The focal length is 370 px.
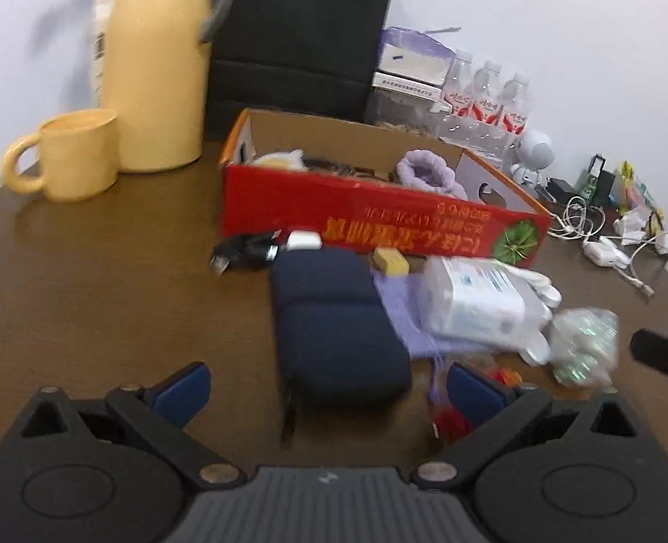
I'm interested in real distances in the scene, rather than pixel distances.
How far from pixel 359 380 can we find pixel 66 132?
0.34 m

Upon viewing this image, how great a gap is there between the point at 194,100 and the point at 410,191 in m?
0.28

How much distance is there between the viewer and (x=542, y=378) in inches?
9.34

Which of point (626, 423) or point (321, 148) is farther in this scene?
point (321, 148)

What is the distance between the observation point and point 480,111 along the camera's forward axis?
1.888 ft

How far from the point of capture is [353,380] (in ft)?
0.59

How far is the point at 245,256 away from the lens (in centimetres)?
27.2

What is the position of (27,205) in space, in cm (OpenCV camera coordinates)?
(-31.9, -6.9, 28.6)

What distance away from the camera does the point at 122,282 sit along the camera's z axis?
236mm

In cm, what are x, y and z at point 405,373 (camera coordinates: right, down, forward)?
(3.8, 5.4, 19.2)

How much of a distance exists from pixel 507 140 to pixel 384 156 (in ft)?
0.93

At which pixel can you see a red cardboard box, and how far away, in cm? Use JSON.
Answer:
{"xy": [382, 225], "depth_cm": 31.4}

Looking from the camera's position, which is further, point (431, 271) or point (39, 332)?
point (431, 271)

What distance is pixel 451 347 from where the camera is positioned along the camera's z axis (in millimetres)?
238

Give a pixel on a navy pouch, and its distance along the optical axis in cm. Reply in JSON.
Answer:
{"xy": [337, 330], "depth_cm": 20.7}

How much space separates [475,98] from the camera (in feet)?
1.87

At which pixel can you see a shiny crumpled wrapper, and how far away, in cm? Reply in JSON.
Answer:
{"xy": [582, 344], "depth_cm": 21.6}

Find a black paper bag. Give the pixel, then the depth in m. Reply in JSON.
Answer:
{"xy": [303, 36], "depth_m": 0.449}

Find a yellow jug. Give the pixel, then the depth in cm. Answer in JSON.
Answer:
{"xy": [158, 66], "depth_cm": 32.2}

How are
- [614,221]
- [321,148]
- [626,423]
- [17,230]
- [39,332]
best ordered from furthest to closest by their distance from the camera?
[614,221] > [321,148] > [17,230] > [39,332] > [626,423]

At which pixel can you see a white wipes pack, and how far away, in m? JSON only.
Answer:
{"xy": [477, 302], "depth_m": 0.226}

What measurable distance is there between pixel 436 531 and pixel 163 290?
9.36 inches

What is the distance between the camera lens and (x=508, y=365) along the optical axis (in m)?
0.24
